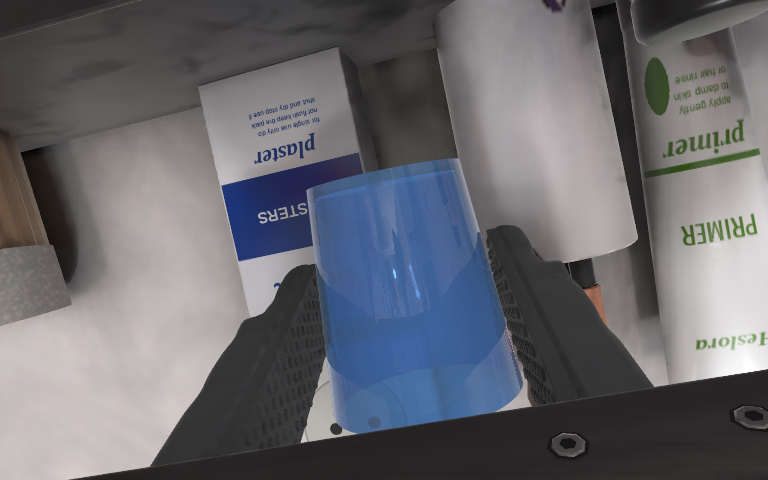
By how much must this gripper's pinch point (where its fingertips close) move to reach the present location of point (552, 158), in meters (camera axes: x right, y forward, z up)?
(0.051, 0.005, 0.041)

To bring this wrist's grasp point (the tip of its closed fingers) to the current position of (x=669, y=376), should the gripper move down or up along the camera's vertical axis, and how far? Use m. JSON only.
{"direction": "down", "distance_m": 0.044}

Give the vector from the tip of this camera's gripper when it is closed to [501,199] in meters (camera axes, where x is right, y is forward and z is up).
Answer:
(0.035, 0.014, 0.028)

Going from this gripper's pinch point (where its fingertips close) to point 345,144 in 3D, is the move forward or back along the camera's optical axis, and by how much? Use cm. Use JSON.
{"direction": "forward", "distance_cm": 3.7}

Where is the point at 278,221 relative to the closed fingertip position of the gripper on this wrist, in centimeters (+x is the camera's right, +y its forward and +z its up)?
(-5.3, 4.5, 2.1)

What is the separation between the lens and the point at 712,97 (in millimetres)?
199

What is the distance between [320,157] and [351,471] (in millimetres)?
170

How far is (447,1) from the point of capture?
0.648ft

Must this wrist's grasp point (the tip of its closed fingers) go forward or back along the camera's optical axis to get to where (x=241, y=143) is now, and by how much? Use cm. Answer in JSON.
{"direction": "forward", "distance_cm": 4.5}

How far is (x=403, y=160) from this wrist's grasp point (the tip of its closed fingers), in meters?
0.09

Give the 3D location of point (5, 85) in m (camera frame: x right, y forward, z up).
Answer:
(-0.130, 0.187, 0.053)

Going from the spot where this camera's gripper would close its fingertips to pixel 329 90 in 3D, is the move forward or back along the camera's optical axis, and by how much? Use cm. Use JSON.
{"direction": "forward", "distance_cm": 3.6}

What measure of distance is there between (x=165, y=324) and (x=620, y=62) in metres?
0.25

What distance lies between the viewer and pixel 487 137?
19.9 cm

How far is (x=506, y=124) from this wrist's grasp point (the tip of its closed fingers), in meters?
0.07

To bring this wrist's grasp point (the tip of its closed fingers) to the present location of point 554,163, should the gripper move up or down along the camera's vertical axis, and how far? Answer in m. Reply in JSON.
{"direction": "up", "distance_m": 0.040}

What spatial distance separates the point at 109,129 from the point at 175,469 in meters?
0.24

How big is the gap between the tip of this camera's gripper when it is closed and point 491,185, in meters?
0.05

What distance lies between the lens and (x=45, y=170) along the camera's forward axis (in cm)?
28.0

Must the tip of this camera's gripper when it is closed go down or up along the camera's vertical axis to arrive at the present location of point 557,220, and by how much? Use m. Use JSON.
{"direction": "up", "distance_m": 0.020}
